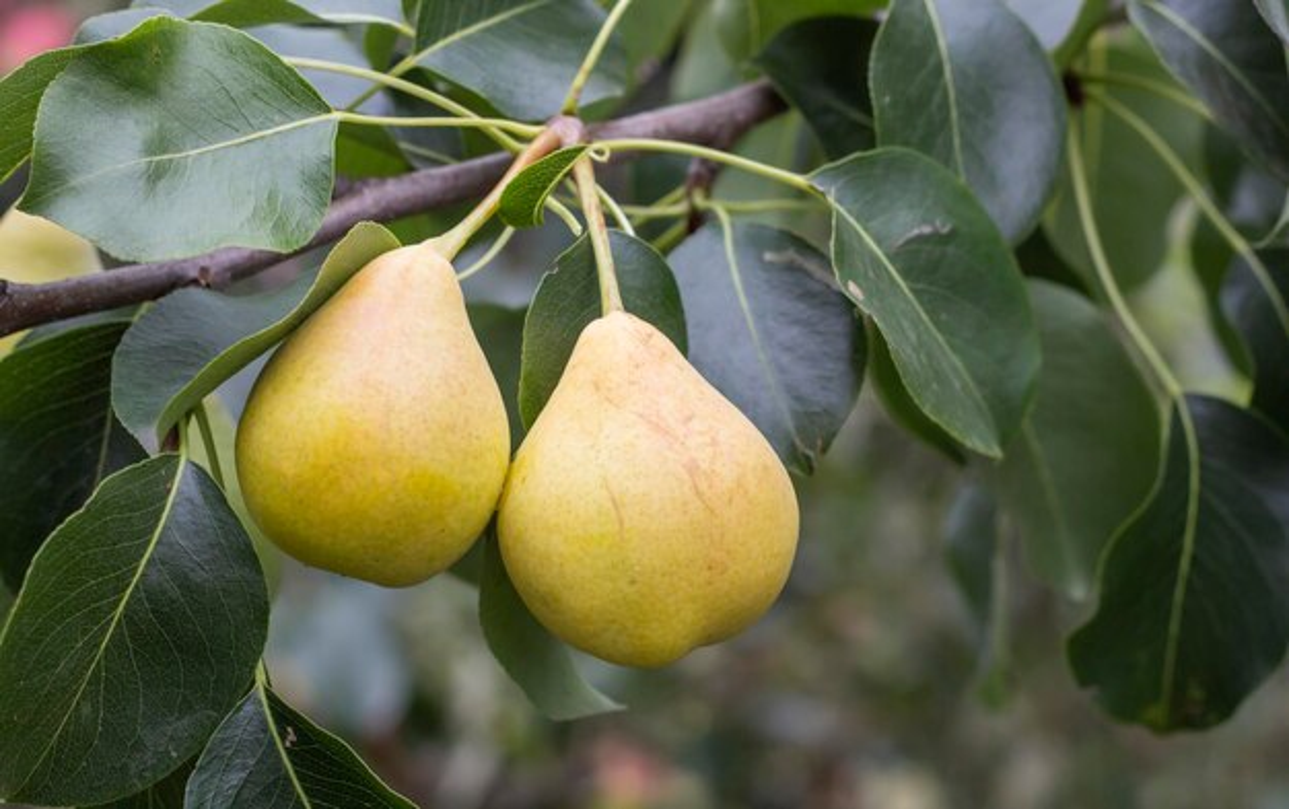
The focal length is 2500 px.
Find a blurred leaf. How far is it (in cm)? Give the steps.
Pixel: (1077, 443)
Edges: (1069, 595), (1086, 299)
Size in pixels = √((1086 − 1069)² + (595 − 299)²) = 296 px
Real size ≈ 9.1 cm
Depth = focal length × real size ÷ size in pixels = 2500 × 9.1 ÷ 296 = 76.9 cm
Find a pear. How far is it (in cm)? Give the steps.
Pixel: (643, 503)
Edges: (606, 318), (672, 659)
Size in pixels = √((672 − 606)² + (659 − 318)²) = 347 px
Real size ≈ 7.7 cm
Depth = focal length × real size ÷ size in pixels = 2500 × 7.7 ÷ 347 = 55.5 cm
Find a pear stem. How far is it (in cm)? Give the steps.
Pixel: (598, 235)
Edges: (581, 159), (612, 311)
Size in pixels = √((612 − 581)² + (311 − 159)²) = 155 px
Real size ≈ 3.7 cm
Depth = focal length × real size ÷ size in pixels = 2500 × 3.7 ÷ 155 = 59.7 cm
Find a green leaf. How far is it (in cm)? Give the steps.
Pixel: (182, 145)
Edges: (38, 141), (330, 149)
Size in pixels = √((330 − 38)² + (149 − 141)²) = 292 px
Real size ≈ 6.7 cm
Depth = focal length × real size ÷ size in pixels = 2500 × 6.7 ÷ 292 = 57.4 cm
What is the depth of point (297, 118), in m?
0.590
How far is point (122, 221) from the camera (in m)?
0.559
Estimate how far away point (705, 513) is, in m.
0.546
